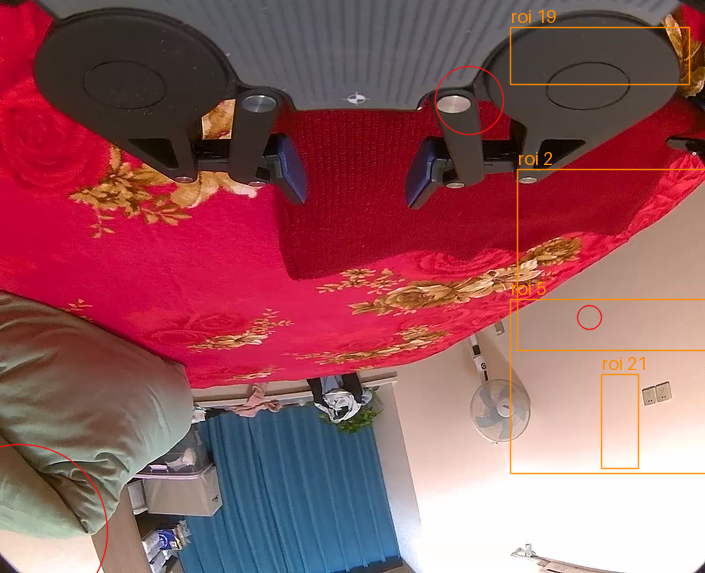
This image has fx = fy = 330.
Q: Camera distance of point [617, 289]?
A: 1.34 m
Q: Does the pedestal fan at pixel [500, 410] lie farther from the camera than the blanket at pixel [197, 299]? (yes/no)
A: yes
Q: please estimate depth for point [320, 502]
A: 2.27 m
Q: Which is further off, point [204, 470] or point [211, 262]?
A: point [204, 470]
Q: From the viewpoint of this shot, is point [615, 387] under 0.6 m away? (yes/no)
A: no
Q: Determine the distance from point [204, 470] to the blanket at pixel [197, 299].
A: 2.06 m
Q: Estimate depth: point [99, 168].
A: 0.21 m
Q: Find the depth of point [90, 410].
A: 0.42 m
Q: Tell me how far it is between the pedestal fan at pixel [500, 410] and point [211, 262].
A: 2.07 m
